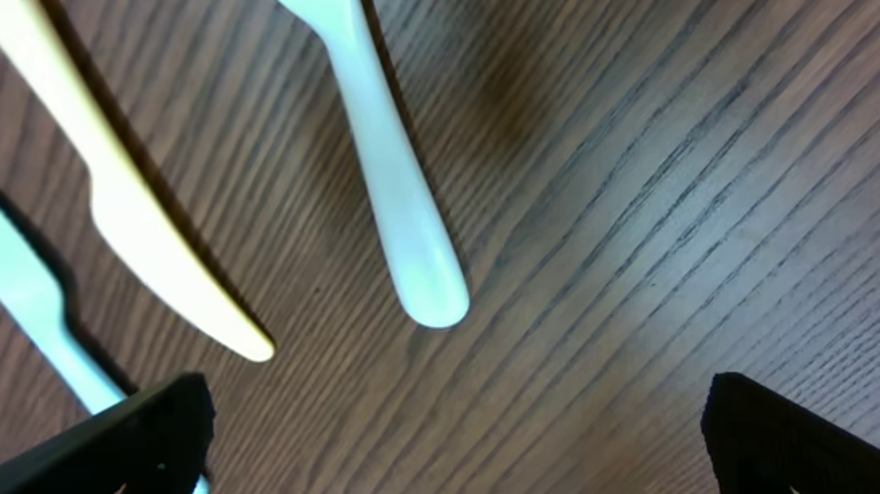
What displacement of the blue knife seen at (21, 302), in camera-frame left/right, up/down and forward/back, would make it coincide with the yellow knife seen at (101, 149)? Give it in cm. 4.3 right / 4.7 up / 2.5 back
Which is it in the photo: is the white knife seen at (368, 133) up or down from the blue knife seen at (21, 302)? up
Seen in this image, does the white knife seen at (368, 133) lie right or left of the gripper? left
